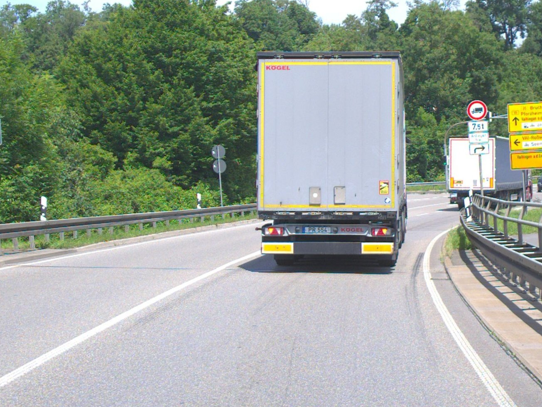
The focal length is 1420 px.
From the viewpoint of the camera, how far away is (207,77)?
65946mm

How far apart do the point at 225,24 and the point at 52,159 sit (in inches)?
1201

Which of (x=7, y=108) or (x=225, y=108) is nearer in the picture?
(x=7, y=108)

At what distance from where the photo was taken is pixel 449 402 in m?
10.2

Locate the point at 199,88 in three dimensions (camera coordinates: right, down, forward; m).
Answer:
(-3.20, -5.10, 63.65)

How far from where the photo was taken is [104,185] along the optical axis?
47268mm

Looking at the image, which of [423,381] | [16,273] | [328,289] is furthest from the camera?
[16,273]

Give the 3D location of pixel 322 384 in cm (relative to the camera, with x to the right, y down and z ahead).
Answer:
(40, 141, 1113)

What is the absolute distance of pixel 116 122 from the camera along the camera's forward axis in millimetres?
64802

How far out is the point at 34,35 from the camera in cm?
4145

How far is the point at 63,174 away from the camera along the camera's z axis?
138 ft

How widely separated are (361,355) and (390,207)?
11.9m

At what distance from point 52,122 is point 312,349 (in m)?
27.5

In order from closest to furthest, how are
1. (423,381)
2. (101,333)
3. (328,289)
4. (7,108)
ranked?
1. (423,381)
2. (101,333)
3. (328,289)
4. (7,108)

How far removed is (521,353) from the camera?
13.2 metres

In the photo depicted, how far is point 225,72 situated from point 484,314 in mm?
49980

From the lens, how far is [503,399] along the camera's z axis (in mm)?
10395

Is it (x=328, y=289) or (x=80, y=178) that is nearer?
(x=328, y=289)

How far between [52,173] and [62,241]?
7.33 m

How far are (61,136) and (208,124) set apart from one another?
2133 cm

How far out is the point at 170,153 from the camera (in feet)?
206

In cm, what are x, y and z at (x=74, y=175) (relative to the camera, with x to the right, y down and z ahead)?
(-628, -90, 4559)

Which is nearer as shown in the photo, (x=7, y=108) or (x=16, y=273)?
(x=16, y=273)
